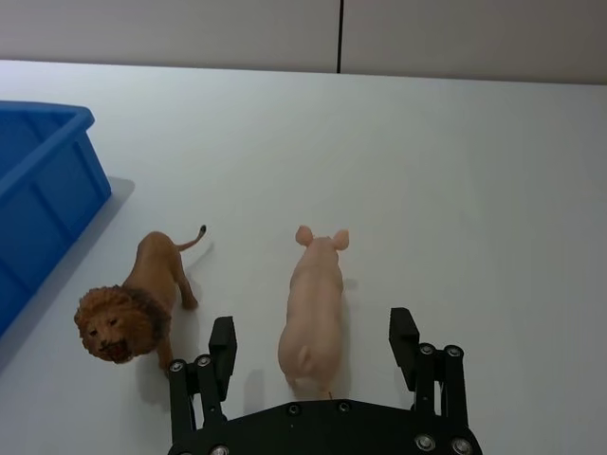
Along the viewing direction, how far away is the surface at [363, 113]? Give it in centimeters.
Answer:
39.3 centimeters
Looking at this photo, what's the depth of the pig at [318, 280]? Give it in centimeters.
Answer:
18.1 centimeters
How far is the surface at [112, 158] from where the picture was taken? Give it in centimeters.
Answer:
34.6 centimeters
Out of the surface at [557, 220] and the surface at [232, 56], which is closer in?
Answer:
the surface at [557, 220]
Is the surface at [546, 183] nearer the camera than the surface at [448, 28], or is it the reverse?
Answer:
the surface at [546, 183]
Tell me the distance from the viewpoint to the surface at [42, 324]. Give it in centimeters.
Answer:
22.4 centimeters
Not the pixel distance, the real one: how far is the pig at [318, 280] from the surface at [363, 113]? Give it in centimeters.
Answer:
26.4 centimeters
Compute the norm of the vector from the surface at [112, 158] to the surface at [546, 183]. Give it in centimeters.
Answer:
38.2 centimeters
